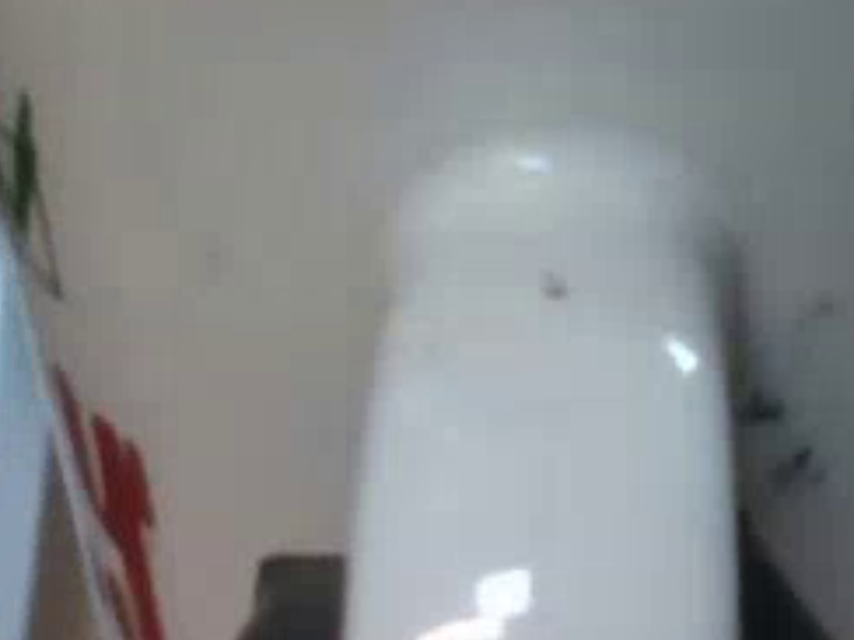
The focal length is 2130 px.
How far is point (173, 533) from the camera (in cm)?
13.9
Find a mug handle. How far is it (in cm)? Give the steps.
Pixel: (540, 627)
Edges: (351, 577), (733, 577)
Apparent size = 733 - 351 = 382 px
Real size ~ 1.6 cm
Distance from the camera = focal length * real size / apparent size = 2130 * 1.6 / 382 = 8.9 cm
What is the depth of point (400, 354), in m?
0.099
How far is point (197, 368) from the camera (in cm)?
12.8
